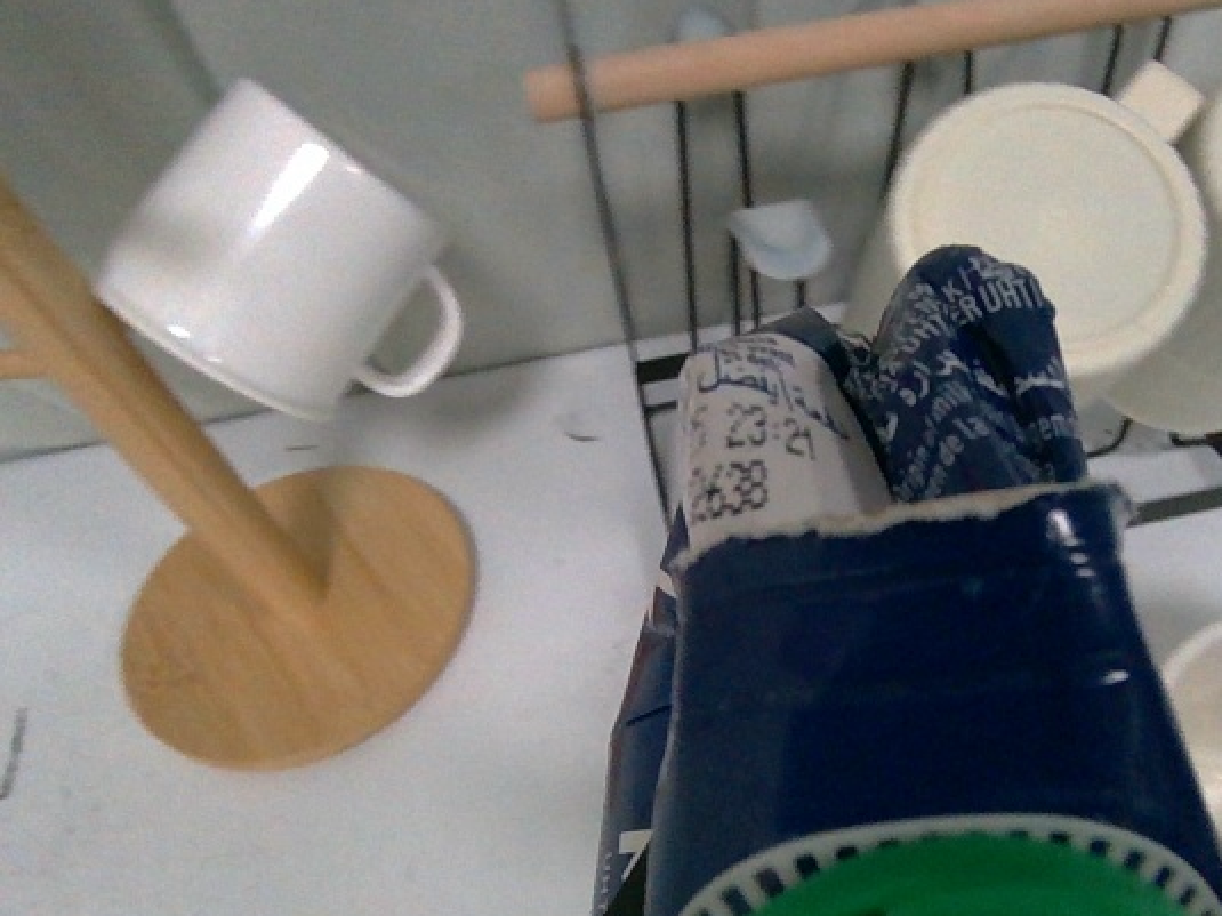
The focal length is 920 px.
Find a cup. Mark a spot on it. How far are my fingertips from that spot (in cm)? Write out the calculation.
Where the fingertips would meet: pixel (811, 708), depth: about 10.2 cm
Cup: pixel (266, 261), depth: about 22.9 cm
Forward = object depth - fingertip depth = 22.9 - 10.2 = 12.7 cm
Right of the fingertips: about -12.6 cm
Down from the fingertips: about -8.6 cm
Straight-line distance = sqrt(forward^2 + right^2 + down^2) = sqrt(12.7^2 + (-12.6)^2 + (-8.6)^2) = 19.8 cm
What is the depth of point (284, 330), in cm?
23.6
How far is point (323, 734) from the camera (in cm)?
30.2
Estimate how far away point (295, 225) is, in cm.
22.9
